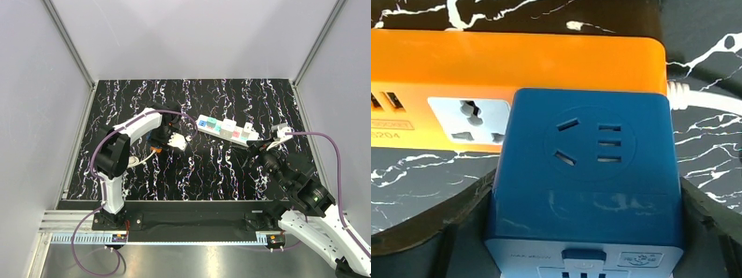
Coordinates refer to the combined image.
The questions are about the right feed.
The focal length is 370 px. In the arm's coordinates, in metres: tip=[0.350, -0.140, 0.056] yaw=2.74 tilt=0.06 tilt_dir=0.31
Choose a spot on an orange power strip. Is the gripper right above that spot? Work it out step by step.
Orange power strip: pixel (406, 79)
Going straight down, the gripper lands at: (589, 176)
Error right in the image ≈ -0.072 m
Error up in the image ≈ 0.030 m
Image right, in the arm's axes = (cos(yaw), sin(yaw)) = (cos(2.74), sin(2.74)) = (-0.920, 0.391)
Image up, in the arm's axes = (-sin(yaw), cos(yaw)) = (-0.391, -0.920)
Move = error right × image right + error up × image up = -0.072 × (-0.920, 0.391) + 0.030 × (-0.391, -0.920) = (0.055, -0.056) m
Target = tip + move = (0.350, -0.140) + (0.055, -0.056) = (0.405, -0.196) m
Distance to move = √(0.055² + (-0.056)²) = 0.078 m
Lined up (within 0.02 m)? 0.078 ≥ 0.02, so no
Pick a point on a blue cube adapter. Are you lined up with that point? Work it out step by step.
Blue cube adapter: pixel (585, 181)
Going straight down, the gripper lands at: (589, 176)
Error right in the image ≈ 0.000 m
Error up in the image ≈ 0.031 m
Image right, in the arm's axes = (cos(yaw), sin(yaw)) = (cos(2.74), sin(2.74)) = (-0.920, 0.391)
Image up, in the arm's axes = (-sin(yaw), cos(yaw)) = (-0.391, -0.920)
Move = error right × image right + error up × image up = 0.000 × (-0.920, 0.391) + 0.031 × (-0.391, -0.920) = (-0.012, -0.029) m
Target = tip + move = (0.350, -0.140) + (-0.012, -0.029) = (0.338, -0.169) m
Distance to move = √((-0.012)² + (-0.029)²) = 0.031 m
Lined up (within 0.02 m)? 0.031 ≥ 0.02, so no
